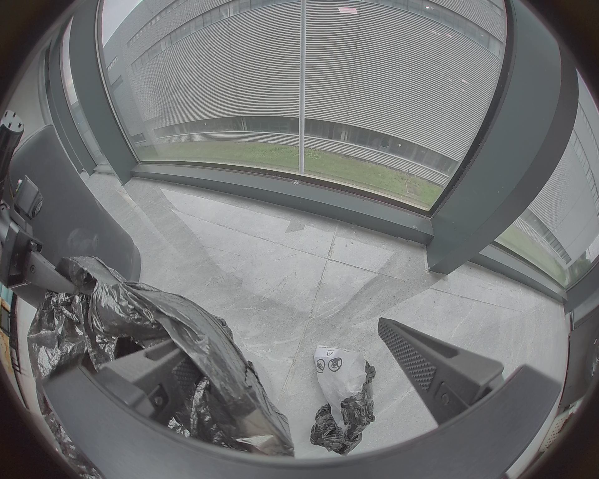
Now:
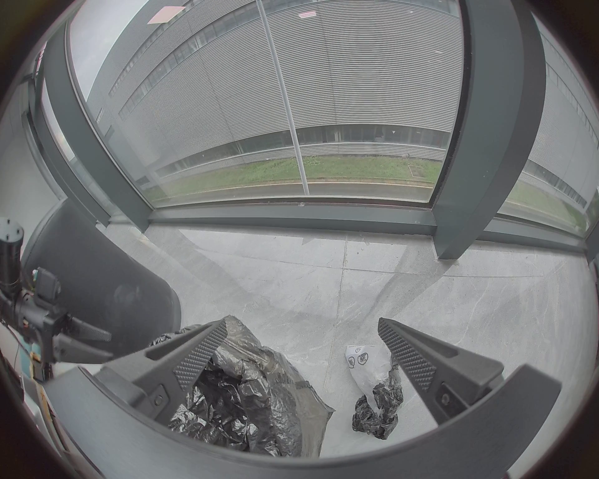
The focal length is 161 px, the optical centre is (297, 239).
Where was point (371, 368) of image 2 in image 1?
[344, 378]
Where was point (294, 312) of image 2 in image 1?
[263, 296]
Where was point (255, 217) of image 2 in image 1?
[242, 186]
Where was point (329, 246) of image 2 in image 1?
[317, 232]
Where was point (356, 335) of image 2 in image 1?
[330, 335]
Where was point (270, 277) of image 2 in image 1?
[244, 252]
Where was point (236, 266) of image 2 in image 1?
[210, 234]
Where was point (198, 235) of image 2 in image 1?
[177, 195]
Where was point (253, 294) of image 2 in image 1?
[221, 268]
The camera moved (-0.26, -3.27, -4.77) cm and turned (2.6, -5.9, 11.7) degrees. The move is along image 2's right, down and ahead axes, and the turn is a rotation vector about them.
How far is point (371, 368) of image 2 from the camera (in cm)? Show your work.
In image 1: (344, 378)
Lens distortion: too large to triangulate
Depth ≈ 20.3 cm
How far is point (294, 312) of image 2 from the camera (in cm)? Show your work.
In image 1: (263, 296)
Lens distortion: small
With the camera's turn undone = (263, 296) rotated by (-2.6, 5.9, -11.7) degrees = (292, 308)
Disparity in y = 308 − 312 = -4 px, too small to triangulate
Depth ≈ 35.6 cm
